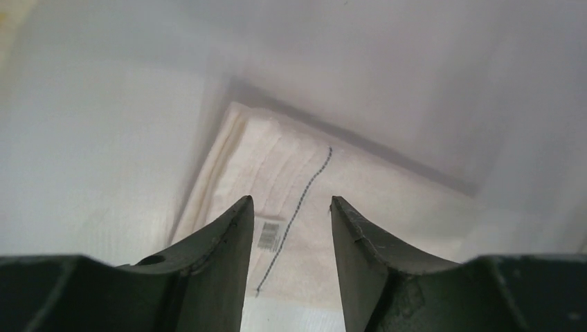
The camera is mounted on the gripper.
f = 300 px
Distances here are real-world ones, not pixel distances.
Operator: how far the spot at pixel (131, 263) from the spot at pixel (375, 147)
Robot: 8.5in.
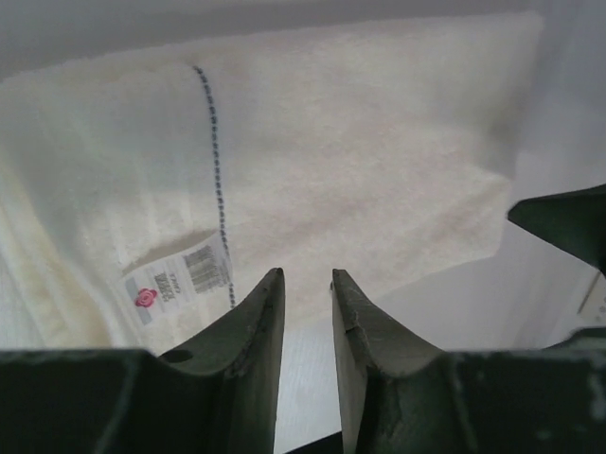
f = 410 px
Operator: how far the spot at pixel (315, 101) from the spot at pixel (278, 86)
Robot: 0.9in.
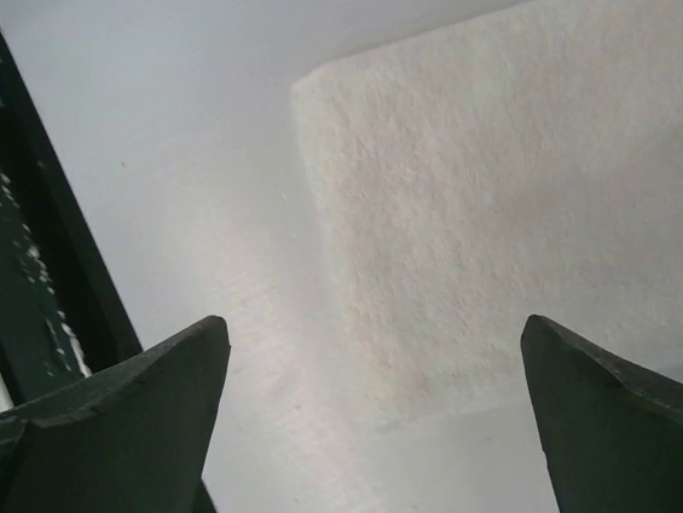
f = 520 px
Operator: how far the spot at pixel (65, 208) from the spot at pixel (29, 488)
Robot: 9.6in.
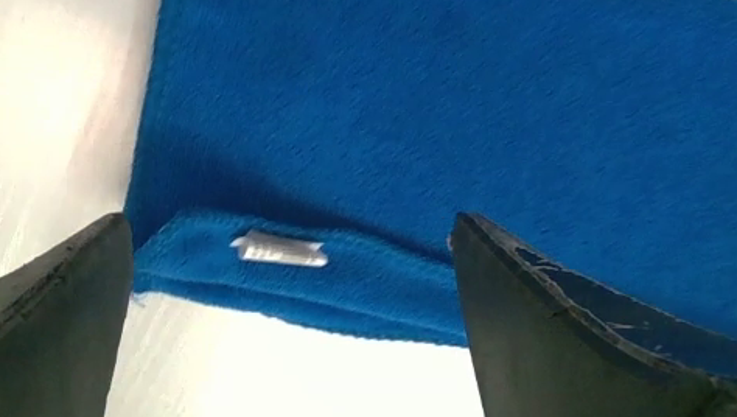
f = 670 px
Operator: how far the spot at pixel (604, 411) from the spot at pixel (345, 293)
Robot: 5.4in.
